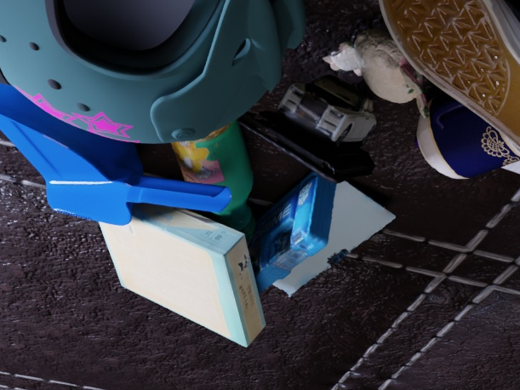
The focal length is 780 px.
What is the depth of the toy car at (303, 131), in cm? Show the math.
Edge pixels: (263, 110), (366, 175)
Physical size ~ 10.4 cm
Size in the image = sqrt((366 - 263)**2 + (175 - 110)**2) = 122 px
Depth = focal length * physical size / size in the image = 780 * 10.4 / 122 = 66.5 cm
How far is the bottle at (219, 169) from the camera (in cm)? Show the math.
Edge pixels: (212, 132), (249, 239)
Physical size ~ 11.5 cm
Size in the image = sqrt((249 - 212)**2 + (239 - 132)**2) = 113 px
Depth = focal length * physical size / size in the image = 780 * 11.5 / 113 = 79.4 cm
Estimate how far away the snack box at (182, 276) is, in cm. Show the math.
Edge pixels: (99, 225), (262, 306)
Physical size ~ 19.8 cm
Size in the image = sqrt((262 - 99)**2 + (306 - 225)**2) = 182 px
Depth = focal length * physical size / size in the image = 780 * 19.8 / 182 = 84.9 cm
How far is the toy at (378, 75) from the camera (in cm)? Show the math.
Edge pixels: (328, 54), (428, 114)
Physical size ~ 10.0 cm
Size in the image = sqrt((428 - 328)**2 + (114 - 54)**2) = 117 px
Depth = focal length * physical size / size in the image = 780 * 10.0 / 117 = 66.7 cm
